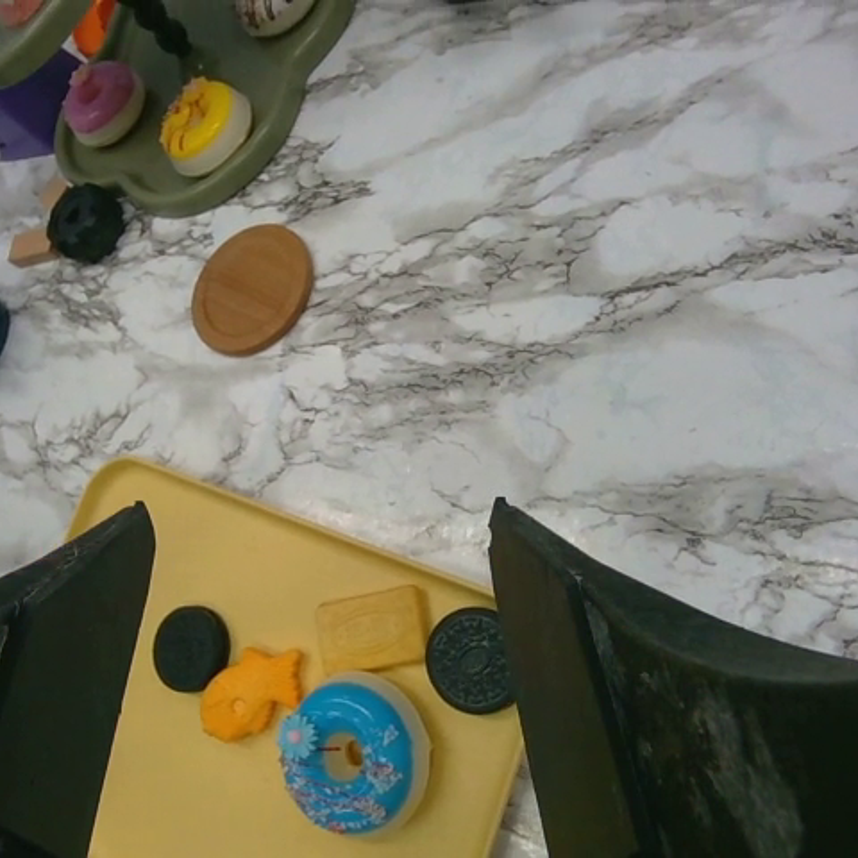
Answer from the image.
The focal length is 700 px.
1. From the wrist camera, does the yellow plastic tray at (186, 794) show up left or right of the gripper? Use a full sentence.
With the gripper as reference, the yellow plastic tray at (186, 794) sits to the left.
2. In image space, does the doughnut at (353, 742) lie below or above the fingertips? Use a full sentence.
The doughnut at (353, 742) appears below the fingertips in the picture.
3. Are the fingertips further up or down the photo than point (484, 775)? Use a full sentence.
In the photo, the fingertips appear further up.
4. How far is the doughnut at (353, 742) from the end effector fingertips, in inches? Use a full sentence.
The gap from the gripper tips to the doughnut at (353, 742) is around 8.1 in.
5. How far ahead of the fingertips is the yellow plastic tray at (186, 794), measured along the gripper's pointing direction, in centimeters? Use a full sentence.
The along-axis distance from the fingertips to the yellow plastic tray at (186, 794) works out to 1.1 cm.
